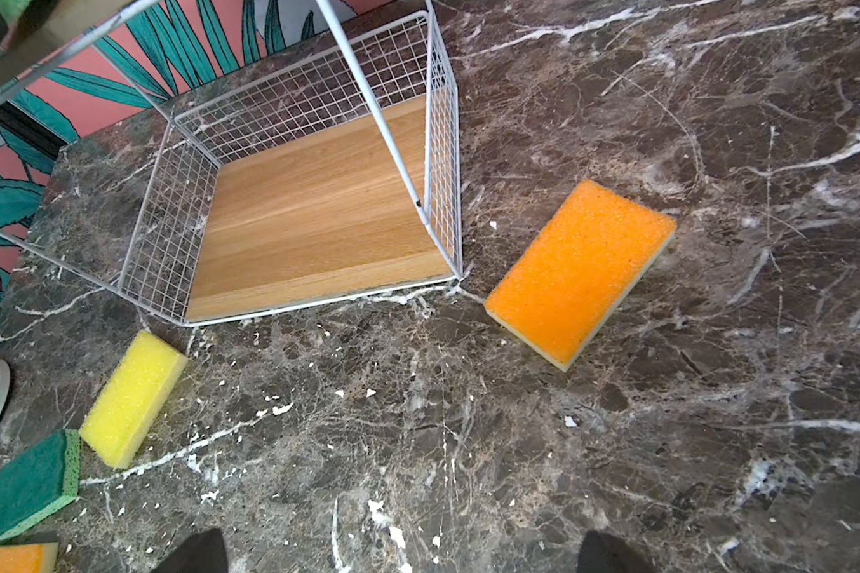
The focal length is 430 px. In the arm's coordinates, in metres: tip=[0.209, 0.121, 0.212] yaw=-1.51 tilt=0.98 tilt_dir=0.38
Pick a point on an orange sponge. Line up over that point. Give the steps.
Orange sponge: at (582, 271)
Spot straight below the gripper: (531, 538)
Gap right in the image ≈ 0.057 m
Gap up in the image ≈ 0.153 m
Image right, in the arm's axes = (cos(yaw), sin(yaw)) = (cos(-1.51), sin(-1.51)) = (0.061, -0.998)
Image up, in the arm's axes = (-sin(yaw), cos(yaw)) = (0.998, 0.061)
Move = gap right · image right + gap up · image up = 0.057 · (0.061, -0.998) + 0.153 · (0.998, 0.061) = (0.156, -0.048) m
Goal = tip + move = (0.209, 0.121) + (0.156, -0.048) = (0.365, 0.073) m
Length of the move = √(0.156² + (-0.048)²) = 0.163 m
Lined up already (within 0.02 m)? 0.163 ≥ 0.02, so no
